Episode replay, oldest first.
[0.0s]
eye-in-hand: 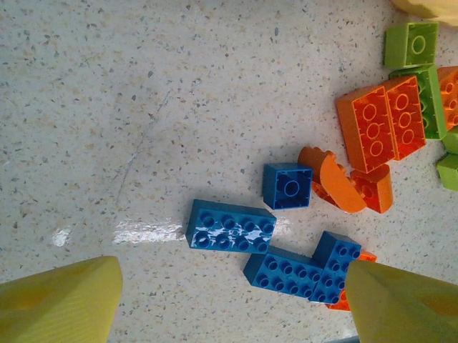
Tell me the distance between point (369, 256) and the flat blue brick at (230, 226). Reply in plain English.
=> 6.1 inches
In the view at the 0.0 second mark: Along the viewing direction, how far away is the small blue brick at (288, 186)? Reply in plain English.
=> Maybe 8.6 inches.
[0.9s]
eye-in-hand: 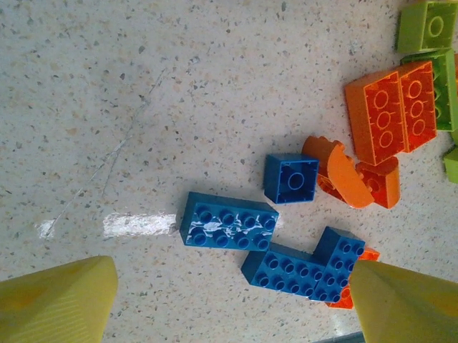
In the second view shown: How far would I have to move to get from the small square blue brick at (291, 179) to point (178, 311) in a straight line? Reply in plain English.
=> Roughly 5.4 inches in a straight line.
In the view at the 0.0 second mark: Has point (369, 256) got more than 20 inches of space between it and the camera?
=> no
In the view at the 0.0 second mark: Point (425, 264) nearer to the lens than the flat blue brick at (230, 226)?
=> no
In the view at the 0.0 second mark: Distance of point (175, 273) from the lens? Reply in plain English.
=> Its depth is about 8.9 inches.
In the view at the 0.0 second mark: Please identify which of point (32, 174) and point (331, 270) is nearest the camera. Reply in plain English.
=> Should be point (32, 174).
